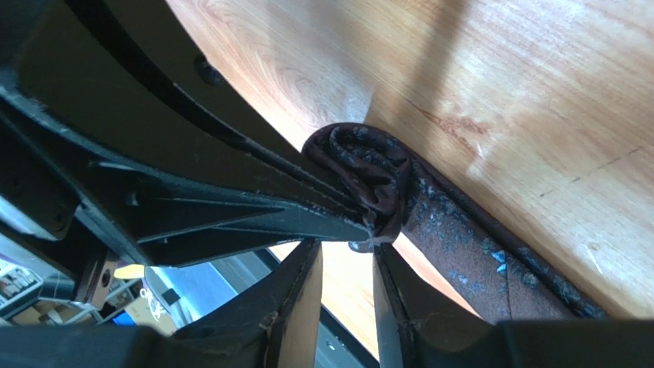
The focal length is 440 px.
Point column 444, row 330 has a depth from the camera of 7 centimetres.
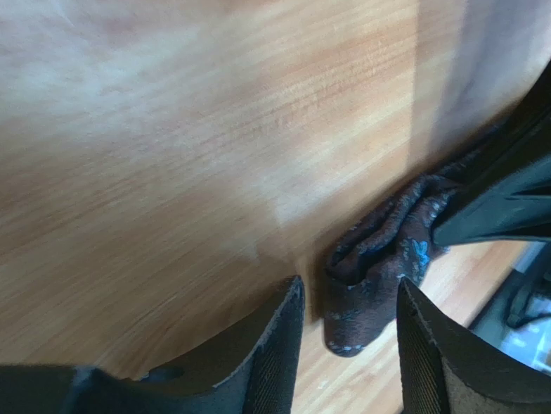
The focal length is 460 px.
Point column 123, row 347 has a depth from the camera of 11 centimetres.
